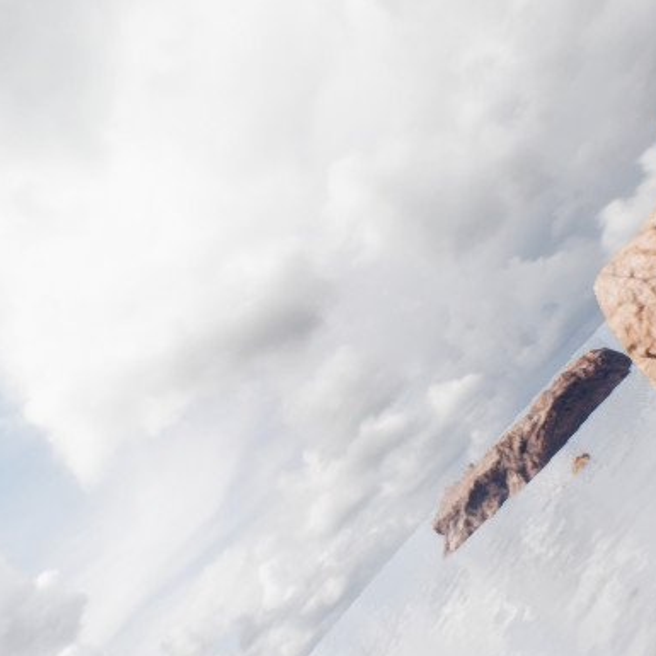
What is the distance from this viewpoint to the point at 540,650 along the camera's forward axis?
75.9 meters

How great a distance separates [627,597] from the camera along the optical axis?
66.6 metres

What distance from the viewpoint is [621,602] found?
67031mm

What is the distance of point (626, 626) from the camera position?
203ft

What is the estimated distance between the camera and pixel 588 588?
7815cm

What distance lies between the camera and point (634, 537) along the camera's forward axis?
78.2 m
